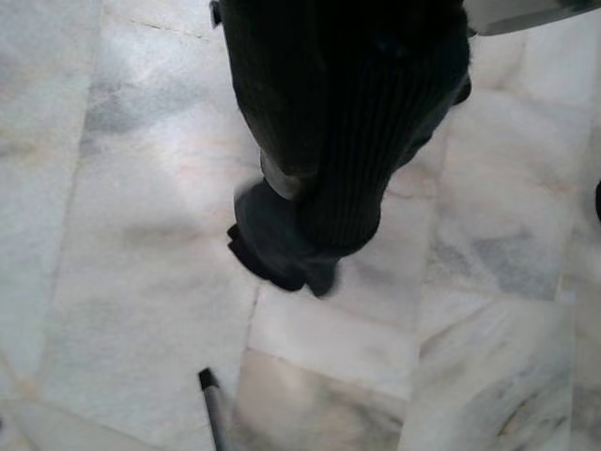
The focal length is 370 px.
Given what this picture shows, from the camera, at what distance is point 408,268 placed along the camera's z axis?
62.2cm

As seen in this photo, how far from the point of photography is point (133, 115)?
0.564 metres

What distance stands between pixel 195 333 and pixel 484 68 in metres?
0.637

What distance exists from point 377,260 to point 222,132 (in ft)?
1.062

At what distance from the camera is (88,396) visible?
58.5cm

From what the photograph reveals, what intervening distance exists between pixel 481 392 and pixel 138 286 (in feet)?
2.007

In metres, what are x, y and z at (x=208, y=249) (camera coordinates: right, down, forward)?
(-0.147, 0.032, 0.589)

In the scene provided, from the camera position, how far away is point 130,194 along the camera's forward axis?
0.573 meters

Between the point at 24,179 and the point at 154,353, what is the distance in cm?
33.1

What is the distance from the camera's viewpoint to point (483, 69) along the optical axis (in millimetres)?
607

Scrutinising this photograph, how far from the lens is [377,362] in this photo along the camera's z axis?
2.061ft

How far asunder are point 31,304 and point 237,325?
31.8cm

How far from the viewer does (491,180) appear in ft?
2.049

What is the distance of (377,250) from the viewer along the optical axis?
615mm

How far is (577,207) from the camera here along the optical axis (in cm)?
64.3

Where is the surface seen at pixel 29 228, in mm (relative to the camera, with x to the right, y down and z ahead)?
(-415, 0, 562)

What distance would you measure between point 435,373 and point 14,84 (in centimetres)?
80.8

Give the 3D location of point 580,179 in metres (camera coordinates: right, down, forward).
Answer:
(0.484, -0.085, 0.639)
